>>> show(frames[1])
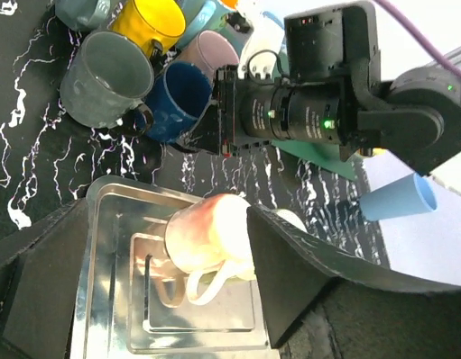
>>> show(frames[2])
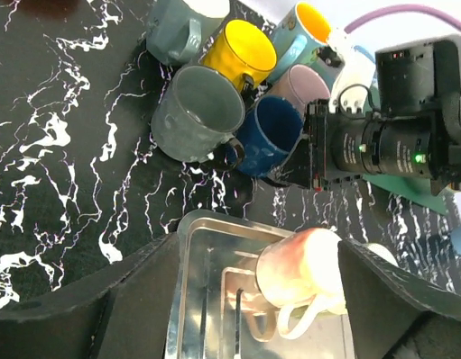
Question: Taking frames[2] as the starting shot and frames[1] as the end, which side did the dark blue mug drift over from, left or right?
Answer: right

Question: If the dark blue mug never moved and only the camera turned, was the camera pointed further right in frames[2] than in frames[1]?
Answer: no

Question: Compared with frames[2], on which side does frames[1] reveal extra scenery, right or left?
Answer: right

